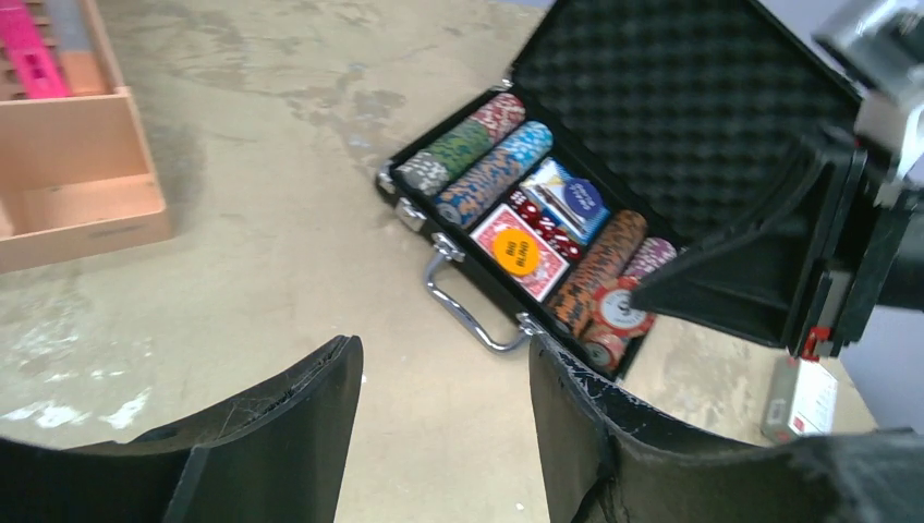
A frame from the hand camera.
Distance from the claw tips to the silver handle is estimated at 27 centimetres.
